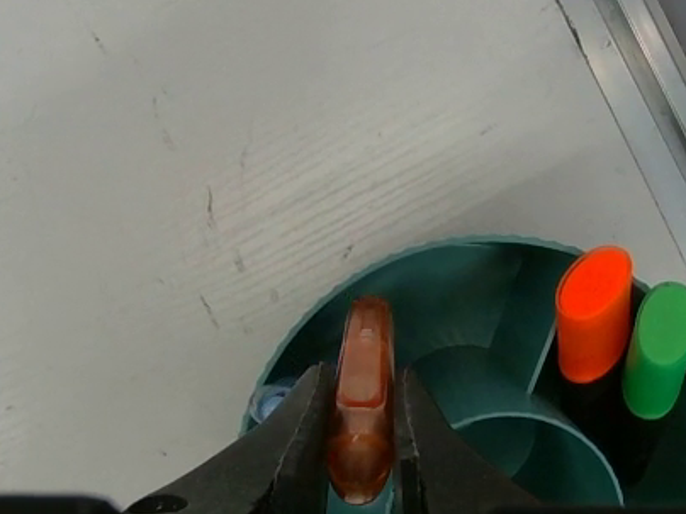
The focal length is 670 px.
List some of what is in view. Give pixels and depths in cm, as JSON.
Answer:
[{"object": "salmon pen", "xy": [362, 379], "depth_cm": 13.6}, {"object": "dividers", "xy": [511, 430], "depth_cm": 24.9}]

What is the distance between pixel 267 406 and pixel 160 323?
12.2cm

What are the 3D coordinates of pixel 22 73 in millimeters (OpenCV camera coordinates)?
(-130, -74, 285)

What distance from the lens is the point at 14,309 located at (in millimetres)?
289

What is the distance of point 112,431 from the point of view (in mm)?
289

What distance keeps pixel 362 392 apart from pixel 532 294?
10.5 cm

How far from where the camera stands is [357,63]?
27.8 cm

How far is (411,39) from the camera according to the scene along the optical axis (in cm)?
27.7

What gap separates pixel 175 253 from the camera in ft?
0.934

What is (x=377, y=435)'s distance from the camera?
12.0 cm

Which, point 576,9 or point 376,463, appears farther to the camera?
point 576,9

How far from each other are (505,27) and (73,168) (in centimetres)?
18.6

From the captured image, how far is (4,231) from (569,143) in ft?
0.782

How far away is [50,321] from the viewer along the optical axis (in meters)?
0.288

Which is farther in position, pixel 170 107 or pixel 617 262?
pixel 170 107

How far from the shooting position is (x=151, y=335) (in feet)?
0.939

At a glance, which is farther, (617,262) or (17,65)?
(17,65)

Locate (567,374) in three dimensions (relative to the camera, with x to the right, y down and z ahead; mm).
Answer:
(64, 33, 183)
